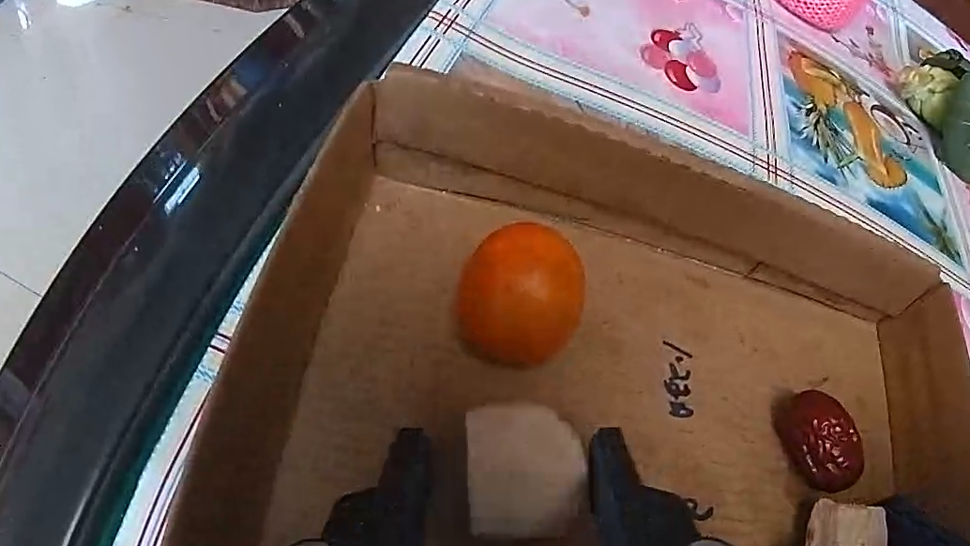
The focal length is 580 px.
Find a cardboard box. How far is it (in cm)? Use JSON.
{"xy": [776, 298], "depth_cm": 18.2}
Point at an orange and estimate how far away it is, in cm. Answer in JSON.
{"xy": [521, 294], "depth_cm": 12.7}
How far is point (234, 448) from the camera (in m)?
0.10
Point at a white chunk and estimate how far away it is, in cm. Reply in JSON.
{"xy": [525, 459], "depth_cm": 11.1}
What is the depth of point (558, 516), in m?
0.11
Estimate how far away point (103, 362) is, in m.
0.12
